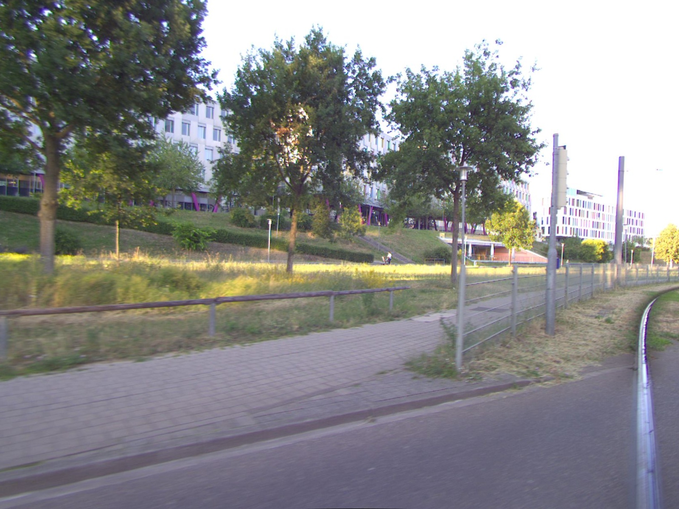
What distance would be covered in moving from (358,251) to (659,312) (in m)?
45.9

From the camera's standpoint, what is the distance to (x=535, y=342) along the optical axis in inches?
263

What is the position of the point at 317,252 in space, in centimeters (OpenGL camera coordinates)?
(-286, 27, -5430)

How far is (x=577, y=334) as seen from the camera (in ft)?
24.5

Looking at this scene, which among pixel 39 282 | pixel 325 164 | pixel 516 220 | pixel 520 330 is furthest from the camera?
pixel 516 220

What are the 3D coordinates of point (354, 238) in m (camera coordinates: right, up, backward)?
(2.28, 2.43, -64.35)

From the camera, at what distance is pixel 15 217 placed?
42.1 meters

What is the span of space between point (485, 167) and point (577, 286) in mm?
7554

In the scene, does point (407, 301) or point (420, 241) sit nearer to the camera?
point (407, 301)

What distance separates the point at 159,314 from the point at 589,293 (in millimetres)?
14589

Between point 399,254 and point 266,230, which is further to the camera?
point 399,254

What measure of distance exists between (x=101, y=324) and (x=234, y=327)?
1945 mm

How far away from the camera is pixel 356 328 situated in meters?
7.65

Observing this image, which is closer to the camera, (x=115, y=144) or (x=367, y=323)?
(x=367, y=323)

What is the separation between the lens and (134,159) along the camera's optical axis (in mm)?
12649

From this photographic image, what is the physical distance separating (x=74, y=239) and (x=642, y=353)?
44132 millimetres

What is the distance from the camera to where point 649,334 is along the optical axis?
24.9ft

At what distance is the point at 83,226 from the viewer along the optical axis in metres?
44.2

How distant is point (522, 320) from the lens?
7.65m

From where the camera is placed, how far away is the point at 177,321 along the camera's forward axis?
23.6ft

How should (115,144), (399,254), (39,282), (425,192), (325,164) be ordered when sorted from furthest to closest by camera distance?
1. (399,254)
2. (325,164)
3. (425,192)
4. (115,144)
5. (39,282)

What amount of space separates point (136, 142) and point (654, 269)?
98.5ft

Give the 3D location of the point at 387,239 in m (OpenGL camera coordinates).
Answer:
(7.87, 2.36, -67.79)
